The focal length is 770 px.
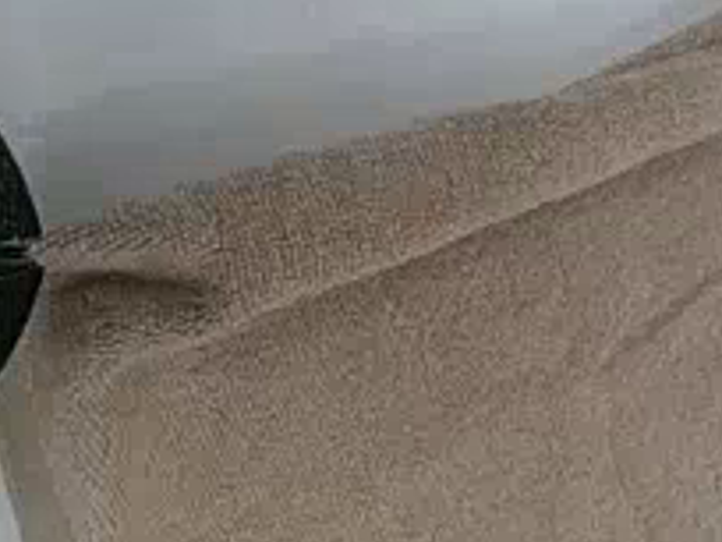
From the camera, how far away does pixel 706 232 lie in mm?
320

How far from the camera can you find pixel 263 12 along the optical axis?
0.768 ft

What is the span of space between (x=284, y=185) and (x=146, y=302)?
0.185 feet

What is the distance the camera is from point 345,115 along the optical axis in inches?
9.80

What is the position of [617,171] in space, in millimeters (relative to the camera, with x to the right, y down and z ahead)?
(94, -37, 291)

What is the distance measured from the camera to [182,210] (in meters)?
0.23

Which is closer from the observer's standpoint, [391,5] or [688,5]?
[391,5]

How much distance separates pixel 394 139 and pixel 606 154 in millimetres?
81

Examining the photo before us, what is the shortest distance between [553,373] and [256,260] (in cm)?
12.7

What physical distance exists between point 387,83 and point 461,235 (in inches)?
2.32

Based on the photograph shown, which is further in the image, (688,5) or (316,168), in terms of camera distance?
(688,5)

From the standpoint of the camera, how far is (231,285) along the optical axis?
0.24m

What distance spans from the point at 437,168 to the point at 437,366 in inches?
2.78

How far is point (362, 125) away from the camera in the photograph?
0.825ft

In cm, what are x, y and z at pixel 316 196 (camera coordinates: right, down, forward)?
(-1.5, -2.4, 24.5)

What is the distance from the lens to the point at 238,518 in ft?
0.84

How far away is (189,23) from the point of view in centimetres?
22.6

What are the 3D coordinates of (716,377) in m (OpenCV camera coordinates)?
(0.145, 0.043, 0.328)

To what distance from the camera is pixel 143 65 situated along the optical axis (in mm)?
222

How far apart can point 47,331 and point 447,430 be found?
0.14m
